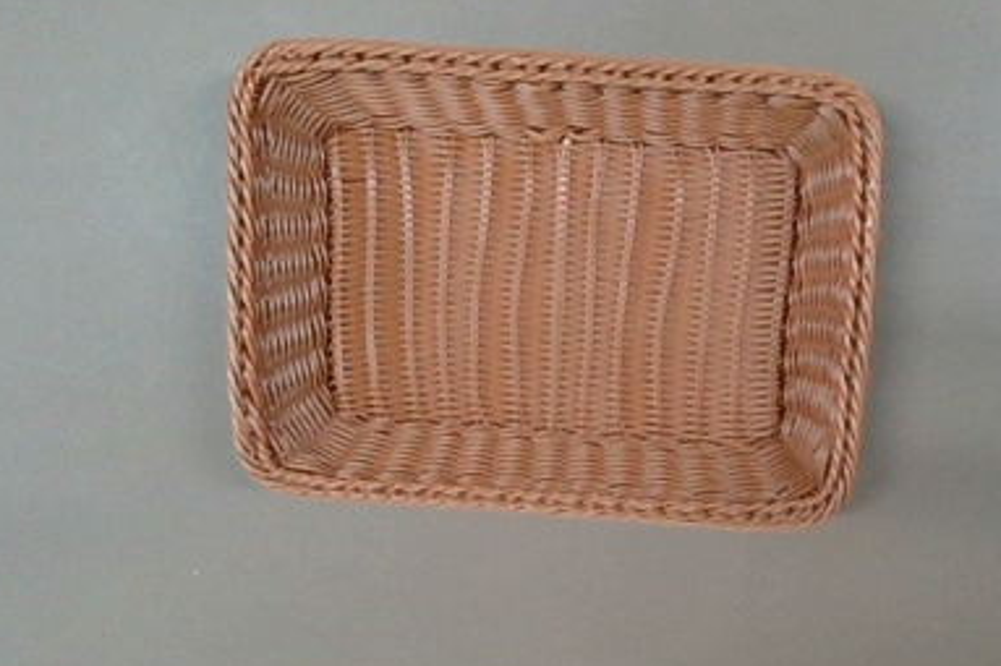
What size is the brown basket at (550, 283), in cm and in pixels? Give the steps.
True span ≈ 34.5 cm
Edge pixels: (230, 261), (872, 305)
Span in pixels = √((872 - 230)² + (305 - 261)²) = 644 px
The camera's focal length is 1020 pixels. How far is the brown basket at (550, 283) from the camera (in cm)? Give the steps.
Depth = focal length × true span / span in pixels = 1020 × 34.5 / 644 = 54.6 cm
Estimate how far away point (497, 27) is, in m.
0.580
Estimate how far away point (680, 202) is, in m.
0.588
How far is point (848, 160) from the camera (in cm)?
53.6
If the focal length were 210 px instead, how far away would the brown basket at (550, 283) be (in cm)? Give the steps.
Depth = focal length × true span / span in pixels = 210 × 34.5 / 644 = 11.2 cm
